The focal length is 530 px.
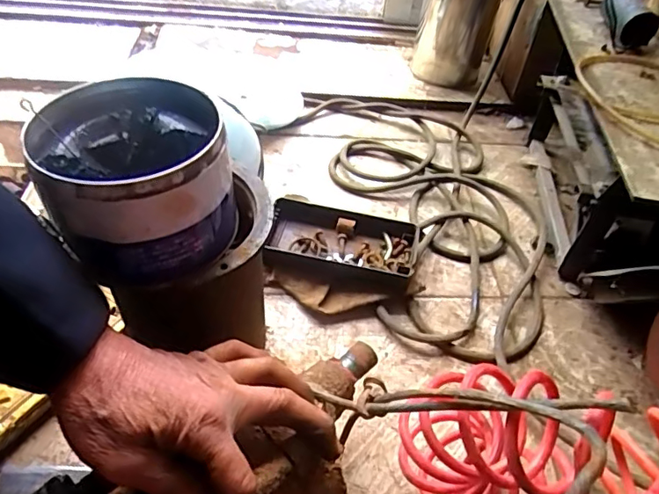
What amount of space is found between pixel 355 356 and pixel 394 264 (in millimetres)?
184

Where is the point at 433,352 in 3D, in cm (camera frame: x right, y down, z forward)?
(11.2, 11.3, 56.7)

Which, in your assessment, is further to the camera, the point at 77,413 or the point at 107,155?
the point at 107,155

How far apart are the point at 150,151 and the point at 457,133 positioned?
0.57 metres

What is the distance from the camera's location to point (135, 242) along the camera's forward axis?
332mm

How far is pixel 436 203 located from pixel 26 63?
2.680 ft

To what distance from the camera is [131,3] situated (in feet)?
3.38

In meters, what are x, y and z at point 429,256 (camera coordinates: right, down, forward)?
(0.126, 0.012, 0.660)

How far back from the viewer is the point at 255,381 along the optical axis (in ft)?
1.11

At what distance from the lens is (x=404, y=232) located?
642 mm

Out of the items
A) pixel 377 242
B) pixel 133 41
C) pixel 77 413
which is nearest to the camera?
pixel 77 413

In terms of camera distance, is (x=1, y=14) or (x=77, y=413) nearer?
(x=77, y=413)

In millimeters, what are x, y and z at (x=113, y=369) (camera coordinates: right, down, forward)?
(-115, 66, 286)

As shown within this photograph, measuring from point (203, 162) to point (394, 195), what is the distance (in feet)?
1.47

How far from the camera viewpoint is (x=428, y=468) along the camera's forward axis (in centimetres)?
38.1

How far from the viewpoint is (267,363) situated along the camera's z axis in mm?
352

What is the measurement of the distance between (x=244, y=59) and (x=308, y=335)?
588mm

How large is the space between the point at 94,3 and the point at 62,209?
886 millimetres

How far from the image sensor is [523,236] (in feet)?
2.30

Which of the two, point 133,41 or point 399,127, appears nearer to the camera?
point 399,127

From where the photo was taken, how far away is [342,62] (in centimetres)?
96.9

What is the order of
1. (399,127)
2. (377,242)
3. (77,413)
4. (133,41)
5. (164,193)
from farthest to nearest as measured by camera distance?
(133,41), (399,127), (377,242), (164,193), (77,413)

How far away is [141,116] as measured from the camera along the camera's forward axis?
1.254 ft
